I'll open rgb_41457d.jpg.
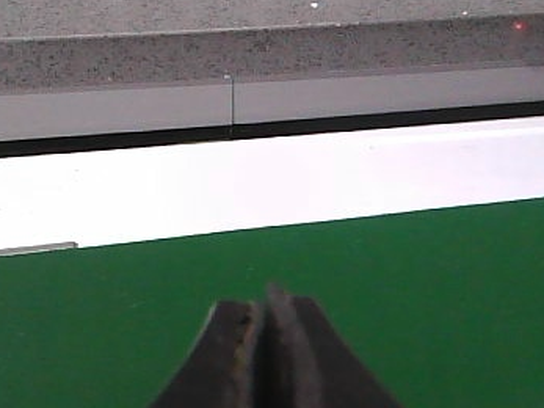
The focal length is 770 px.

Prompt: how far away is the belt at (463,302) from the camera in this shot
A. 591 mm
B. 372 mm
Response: B

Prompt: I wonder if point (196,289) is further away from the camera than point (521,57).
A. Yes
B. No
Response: B

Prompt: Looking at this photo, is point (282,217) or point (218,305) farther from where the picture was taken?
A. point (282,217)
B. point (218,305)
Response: A

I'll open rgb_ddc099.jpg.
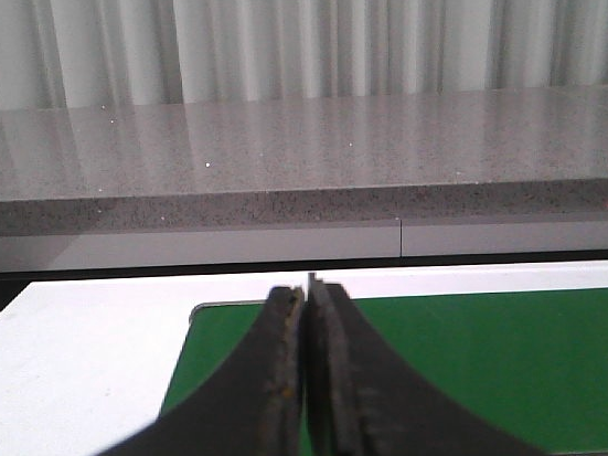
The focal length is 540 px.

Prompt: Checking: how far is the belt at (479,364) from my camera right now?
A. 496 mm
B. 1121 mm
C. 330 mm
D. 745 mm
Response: C

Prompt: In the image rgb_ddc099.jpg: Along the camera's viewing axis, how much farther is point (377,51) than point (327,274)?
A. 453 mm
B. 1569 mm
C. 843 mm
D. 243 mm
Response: A

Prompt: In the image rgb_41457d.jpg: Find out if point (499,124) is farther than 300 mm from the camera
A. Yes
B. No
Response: A

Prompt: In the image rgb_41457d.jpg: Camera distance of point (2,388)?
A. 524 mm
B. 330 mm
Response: B

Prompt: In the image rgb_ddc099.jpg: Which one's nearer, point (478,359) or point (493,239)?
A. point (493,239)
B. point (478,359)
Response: B

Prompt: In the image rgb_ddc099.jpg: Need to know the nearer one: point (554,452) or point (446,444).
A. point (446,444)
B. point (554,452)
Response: A

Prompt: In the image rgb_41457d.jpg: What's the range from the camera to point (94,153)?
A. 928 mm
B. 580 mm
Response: B

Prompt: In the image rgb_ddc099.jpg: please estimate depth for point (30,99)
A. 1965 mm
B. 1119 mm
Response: B

